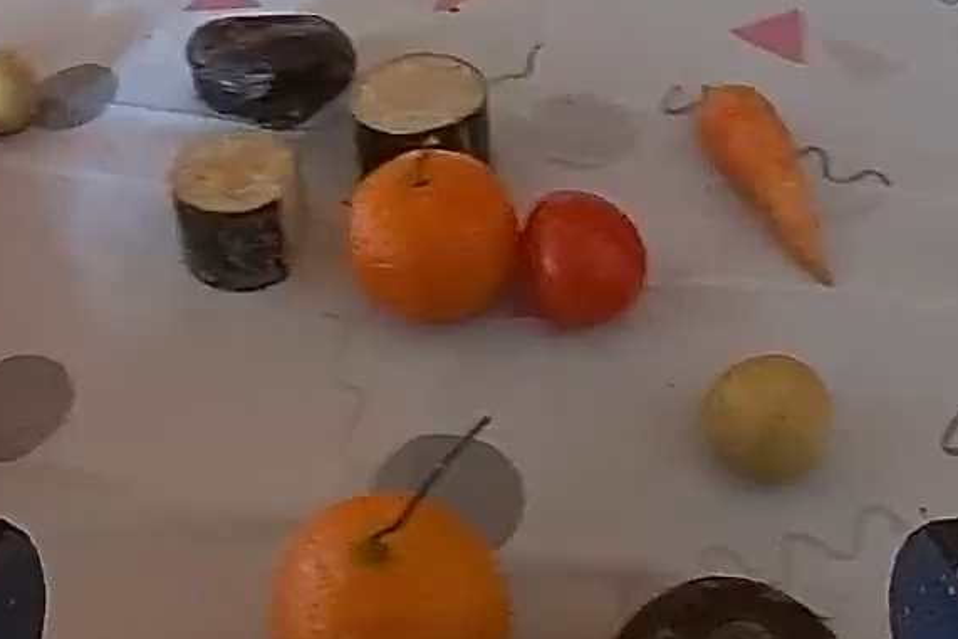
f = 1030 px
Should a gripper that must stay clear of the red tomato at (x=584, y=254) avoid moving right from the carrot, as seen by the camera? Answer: no
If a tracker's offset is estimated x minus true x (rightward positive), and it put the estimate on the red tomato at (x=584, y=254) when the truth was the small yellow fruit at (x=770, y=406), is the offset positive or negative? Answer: negative
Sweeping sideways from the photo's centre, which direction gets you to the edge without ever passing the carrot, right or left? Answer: left
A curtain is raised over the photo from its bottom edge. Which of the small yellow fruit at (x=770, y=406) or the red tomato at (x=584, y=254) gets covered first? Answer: the small yellow fruit
